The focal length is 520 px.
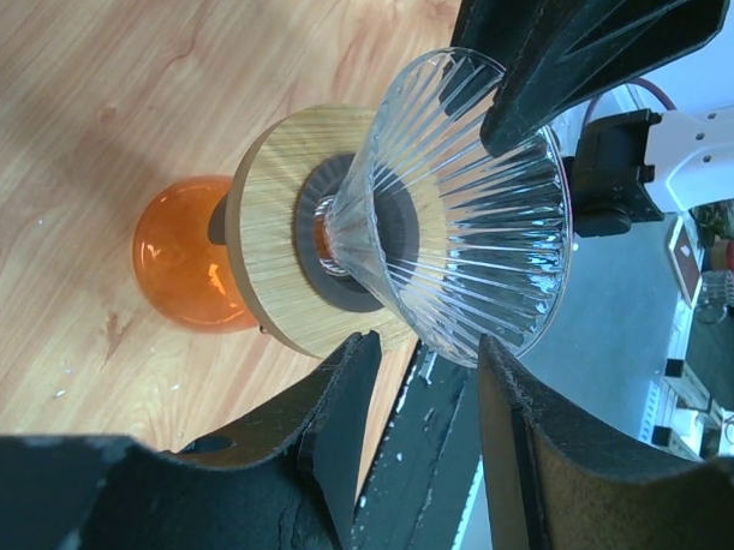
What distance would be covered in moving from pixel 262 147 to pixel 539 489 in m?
0.144

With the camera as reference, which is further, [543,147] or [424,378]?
[424,378]

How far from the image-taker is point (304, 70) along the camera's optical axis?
0.357m

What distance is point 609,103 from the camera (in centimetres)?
63.2

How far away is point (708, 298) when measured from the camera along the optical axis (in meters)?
1.136

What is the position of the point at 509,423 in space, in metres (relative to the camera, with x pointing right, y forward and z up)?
(0.025, 0.086, -0.025)

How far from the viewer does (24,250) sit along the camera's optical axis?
26.0 cm

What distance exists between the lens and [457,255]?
0.178 m

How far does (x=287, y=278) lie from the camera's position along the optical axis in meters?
0.183

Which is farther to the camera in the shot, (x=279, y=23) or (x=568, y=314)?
(x=568, y=314)

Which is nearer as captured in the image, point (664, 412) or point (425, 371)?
point (425, 371)

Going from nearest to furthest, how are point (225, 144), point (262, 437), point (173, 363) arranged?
point (262, 437), point (173, 363), point (225, 144)

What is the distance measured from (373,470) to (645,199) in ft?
0.952

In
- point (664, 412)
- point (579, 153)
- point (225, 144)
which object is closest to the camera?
point (225, 144)

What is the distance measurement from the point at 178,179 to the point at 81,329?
0.308 ft

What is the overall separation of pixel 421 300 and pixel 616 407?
1.942ft

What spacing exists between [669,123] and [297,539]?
40.6cm

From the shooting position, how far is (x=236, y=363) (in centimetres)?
32.5

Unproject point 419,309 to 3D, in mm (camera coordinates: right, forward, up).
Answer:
(18, 177, -12)

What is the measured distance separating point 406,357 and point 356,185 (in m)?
0.280

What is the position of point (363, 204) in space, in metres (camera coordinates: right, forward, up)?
(-0.001, 0.144, 0.019)

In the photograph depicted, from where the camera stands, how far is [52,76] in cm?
26.7

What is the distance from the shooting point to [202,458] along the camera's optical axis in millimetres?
67
